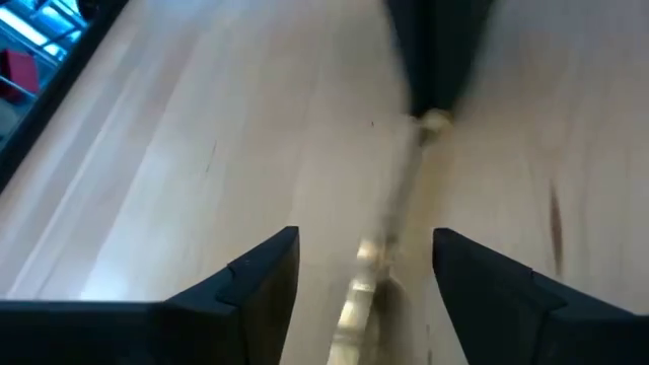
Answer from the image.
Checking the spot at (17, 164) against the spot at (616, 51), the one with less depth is the spot at (616, 51).
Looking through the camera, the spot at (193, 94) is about 24cm away.
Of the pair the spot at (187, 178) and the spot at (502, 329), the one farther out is the spot at (187, 178).
